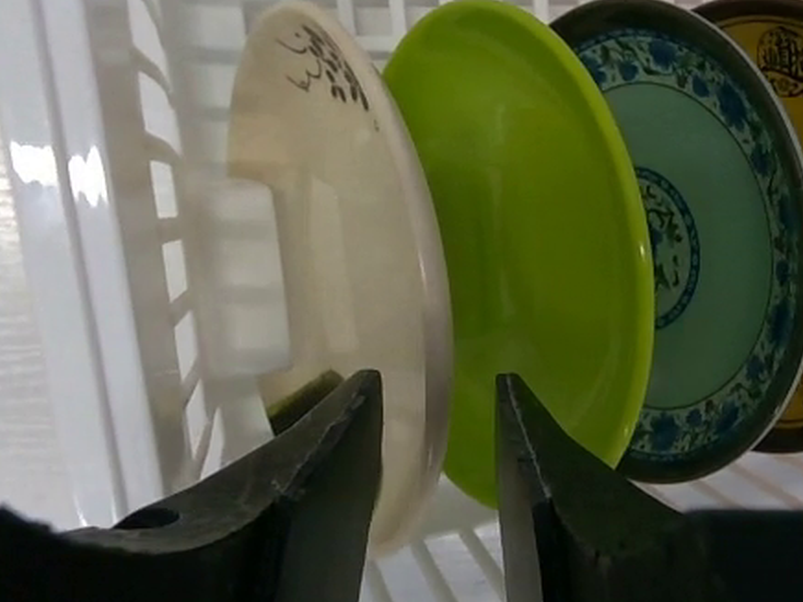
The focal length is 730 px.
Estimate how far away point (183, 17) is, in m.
0.262
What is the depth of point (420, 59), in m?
0.216
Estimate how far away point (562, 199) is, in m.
0.175
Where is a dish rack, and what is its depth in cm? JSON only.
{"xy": [122, 91], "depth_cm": 14.2}
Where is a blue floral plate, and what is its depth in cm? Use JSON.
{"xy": [724, 179], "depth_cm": 19.5}
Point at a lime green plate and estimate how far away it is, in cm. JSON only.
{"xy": [523, 155], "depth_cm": 18.5}
